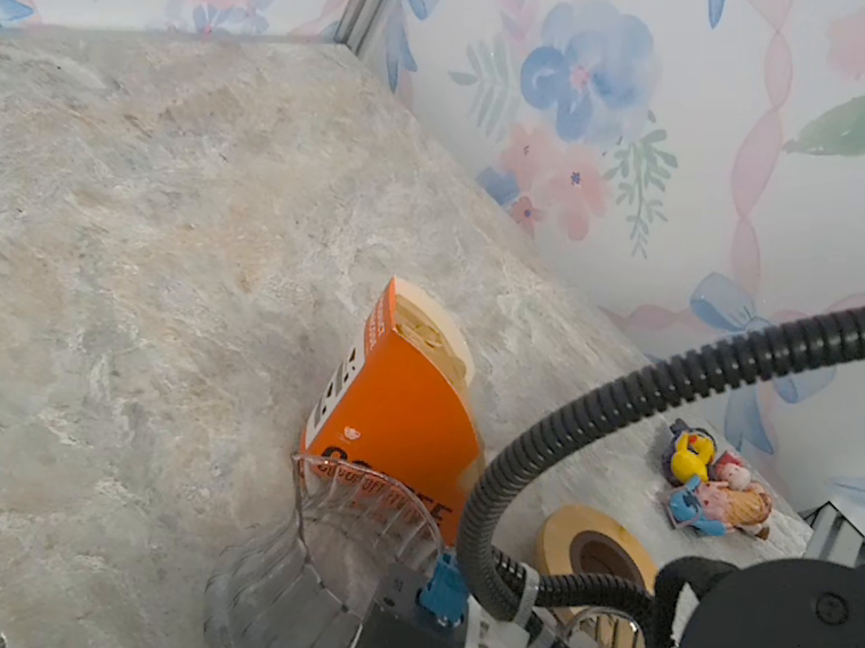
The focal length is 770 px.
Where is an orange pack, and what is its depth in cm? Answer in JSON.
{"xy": [390, 419], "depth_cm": 44.6}
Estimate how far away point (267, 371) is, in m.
0.525
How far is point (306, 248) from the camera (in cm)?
63.6
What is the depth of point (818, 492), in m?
0.762
